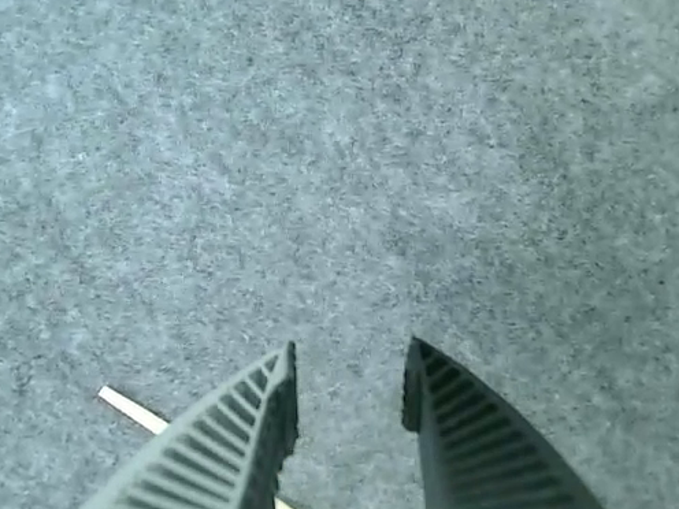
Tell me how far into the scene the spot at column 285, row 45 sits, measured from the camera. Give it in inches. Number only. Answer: 8.3
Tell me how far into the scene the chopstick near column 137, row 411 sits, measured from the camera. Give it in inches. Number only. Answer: 8.8
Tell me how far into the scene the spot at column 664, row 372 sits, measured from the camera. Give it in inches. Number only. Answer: 9.2
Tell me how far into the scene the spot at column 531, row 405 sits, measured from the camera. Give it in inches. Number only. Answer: 9.2
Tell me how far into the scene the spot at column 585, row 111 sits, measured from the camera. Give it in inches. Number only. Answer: 8.6
